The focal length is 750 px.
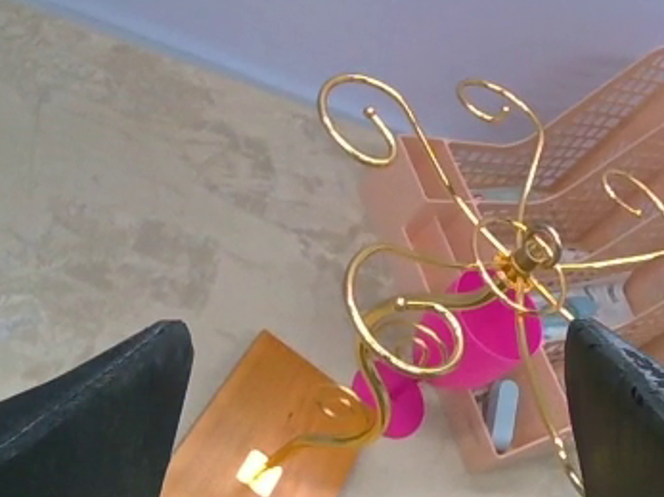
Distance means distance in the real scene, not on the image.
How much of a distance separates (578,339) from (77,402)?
3.31 inches

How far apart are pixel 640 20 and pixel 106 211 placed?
1.977 ft

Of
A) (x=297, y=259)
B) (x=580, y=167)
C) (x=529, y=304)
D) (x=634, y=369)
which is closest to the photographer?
(x=634, y=369)

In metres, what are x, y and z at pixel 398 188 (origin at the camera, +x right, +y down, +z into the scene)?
(0.070, -0.062, 0.762)

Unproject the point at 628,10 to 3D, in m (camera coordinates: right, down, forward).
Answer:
(0.332, -0.267, 0.789)

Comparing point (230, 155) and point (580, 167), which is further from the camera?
point (580, 167)

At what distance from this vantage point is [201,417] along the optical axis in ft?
1.860

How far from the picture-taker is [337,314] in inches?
27.85

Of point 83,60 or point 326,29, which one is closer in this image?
point 83,60

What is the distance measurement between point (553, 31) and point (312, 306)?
41.8 cm

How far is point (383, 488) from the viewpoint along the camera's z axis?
0.627 m

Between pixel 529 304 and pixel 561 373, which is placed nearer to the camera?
pixel 529 304

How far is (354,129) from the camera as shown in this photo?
87.3cm

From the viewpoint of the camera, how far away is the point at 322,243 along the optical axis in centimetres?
74.7

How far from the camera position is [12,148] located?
64.5 centimetres

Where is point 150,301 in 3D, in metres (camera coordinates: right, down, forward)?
(-0.145, 0.042, 0.624)

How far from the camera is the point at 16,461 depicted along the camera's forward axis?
8.8 centimetres

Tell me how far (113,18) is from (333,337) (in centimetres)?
40.2

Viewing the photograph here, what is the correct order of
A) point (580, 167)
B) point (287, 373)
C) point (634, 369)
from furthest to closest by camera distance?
1. point (580, 167)
2. point (287, 373)
3. point (634, 369)

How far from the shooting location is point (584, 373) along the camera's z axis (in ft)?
0.416

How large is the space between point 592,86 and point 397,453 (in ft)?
1.685

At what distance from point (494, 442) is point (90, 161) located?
43.4 centimetres

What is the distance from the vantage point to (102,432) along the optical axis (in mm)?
111
